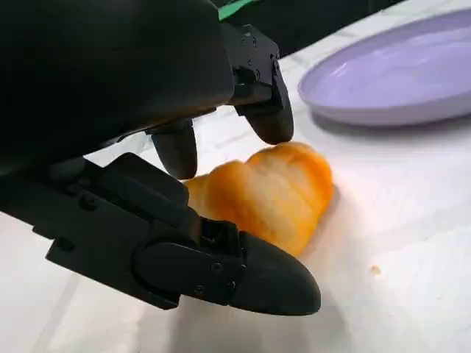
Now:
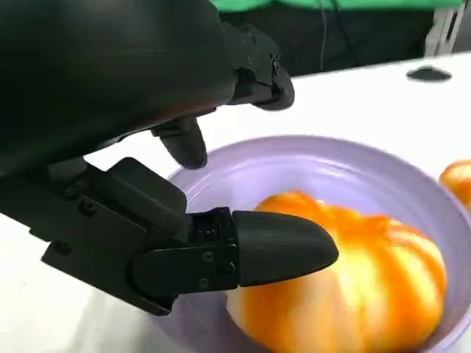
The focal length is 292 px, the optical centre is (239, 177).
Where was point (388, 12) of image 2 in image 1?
out of view
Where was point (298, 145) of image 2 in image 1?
[400, 36]
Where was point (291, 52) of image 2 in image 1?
[343, 15]
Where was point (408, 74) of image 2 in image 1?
out of view
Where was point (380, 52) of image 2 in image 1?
out of view
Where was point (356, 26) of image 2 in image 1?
out of view
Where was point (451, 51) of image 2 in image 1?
out of view
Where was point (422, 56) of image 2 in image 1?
out of view
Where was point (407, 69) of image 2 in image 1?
out of view
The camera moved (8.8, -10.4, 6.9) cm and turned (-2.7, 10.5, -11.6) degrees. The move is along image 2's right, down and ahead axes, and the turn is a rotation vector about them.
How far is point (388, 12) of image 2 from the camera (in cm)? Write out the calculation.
Same point in image 1: out of view, so can't triangulate
Depth ≈ 65.3 cm
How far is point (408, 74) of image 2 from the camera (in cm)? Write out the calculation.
Same point in image 1: out of view, so can't triangulate
Depth ≈ 43.2 cm
